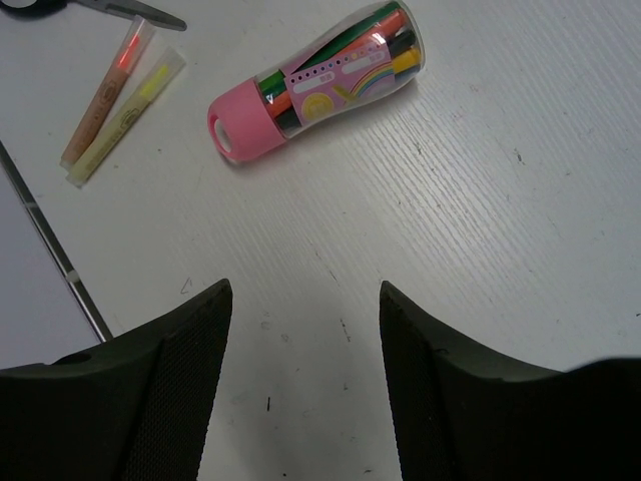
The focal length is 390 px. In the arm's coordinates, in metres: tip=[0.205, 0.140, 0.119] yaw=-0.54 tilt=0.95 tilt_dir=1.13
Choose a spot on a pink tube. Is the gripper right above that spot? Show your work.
Pink tube: at (310, 80)
Going straight down, the gripper lands at: (332, 280)
Offset right in the picture: about -0.008 m
Offset up in the picture: about 0.113 m
Picture right, in the arm's axes = (cos(yaw), sin(yaw)) = (cos(-0.54), sin(-0.54)) = (0.858, -0.514)
Picture up, in the arm's axes = (-sin(yaw), cos(yaw)) = (0.514, 0.858)
Move = offset right * picture right + offset up * picture up = -0.008 * (0.858, -0.514) + 0.113 * (0.514, 0.858) = (0.051, 0.101) m
Goal = tip + move = (0.205, 0.140) + (0.051, 0.101) = (0.256, 0.241) m
Length of the move = sqrt(0.051^2 + 0.101^2) = 0.113 m
Lined up (within 0.02 m)? 0.113 >= 0.02, so no
